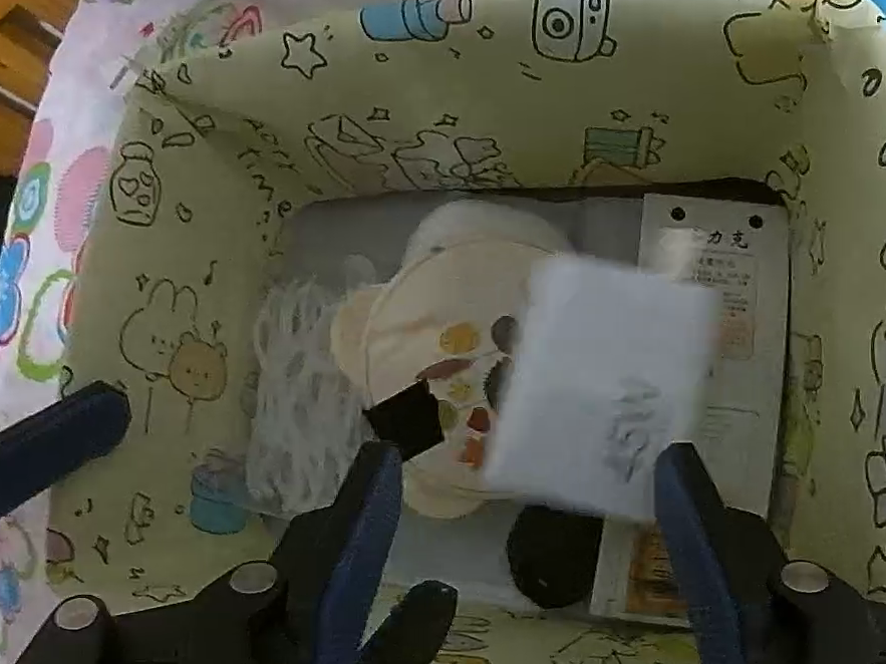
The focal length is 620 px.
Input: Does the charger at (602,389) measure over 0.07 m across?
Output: No
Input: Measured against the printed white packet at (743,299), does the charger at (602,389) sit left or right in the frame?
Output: left
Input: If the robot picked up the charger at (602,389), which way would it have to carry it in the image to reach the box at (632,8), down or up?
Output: up
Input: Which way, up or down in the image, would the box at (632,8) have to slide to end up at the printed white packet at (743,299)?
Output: down
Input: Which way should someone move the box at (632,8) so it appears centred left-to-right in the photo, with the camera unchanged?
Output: left
